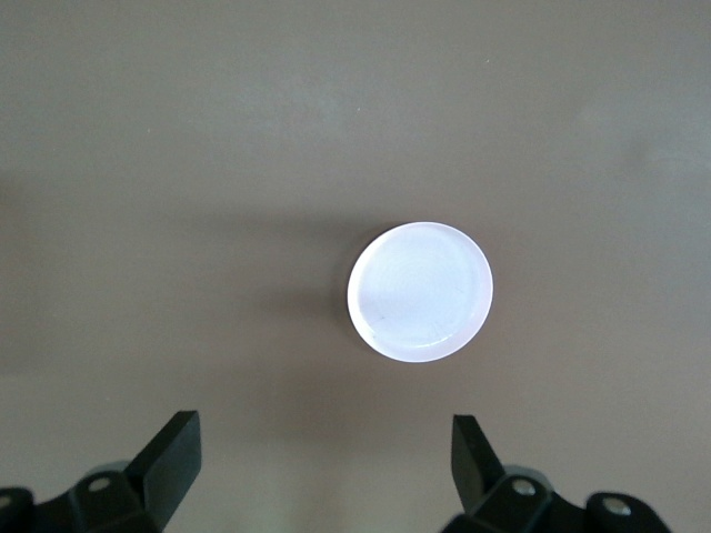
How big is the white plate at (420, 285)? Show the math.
Real size ~ 18.5 cm
Edges: (348, 292), (492, 292)
Size in pixels = 492 - 348 = 144 px
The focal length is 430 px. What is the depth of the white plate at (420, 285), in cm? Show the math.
Distance from the camera = focal length * real size / size in pixels = 430 * 18.5 / 144 = 55.2 cm
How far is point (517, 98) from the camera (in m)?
0.509
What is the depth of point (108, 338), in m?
0.544
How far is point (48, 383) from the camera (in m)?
0.553
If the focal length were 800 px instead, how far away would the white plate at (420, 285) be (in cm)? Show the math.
Distance from the camera = focal length * real size / size in pixels = 800 * 18.5 / 144 = 102.8 cm
